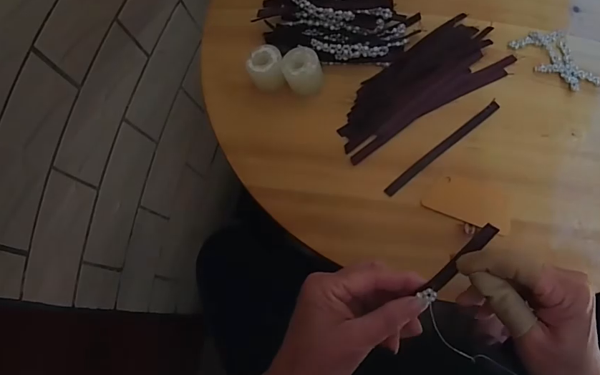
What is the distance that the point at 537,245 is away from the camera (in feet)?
1.294

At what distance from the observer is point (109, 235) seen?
0.605 m

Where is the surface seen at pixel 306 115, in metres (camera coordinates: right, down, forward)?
(0.005, -0.080, 0.490)

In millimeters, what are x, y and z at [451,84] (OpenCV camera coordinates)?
(165, -118, 463)

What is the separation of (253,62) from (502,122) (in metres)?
0.285

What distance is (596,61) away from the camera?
0.442 m

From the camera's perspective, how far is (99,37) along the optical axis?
0.502 meters

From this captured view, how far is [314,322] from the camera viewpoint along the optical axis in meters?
0.269

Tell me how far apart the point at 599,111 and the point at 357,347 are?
402 millimetres

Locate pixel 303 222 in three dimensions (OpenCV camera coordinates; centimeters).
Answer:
(0.4, 3.6, 45.9)

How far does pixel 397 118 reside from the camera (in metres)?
0.462

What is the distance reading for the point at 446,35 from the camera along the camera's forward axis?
0.484 m

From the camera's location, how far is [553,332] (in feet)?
0.707

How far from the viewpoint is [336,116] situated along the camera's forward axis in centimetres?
48.0
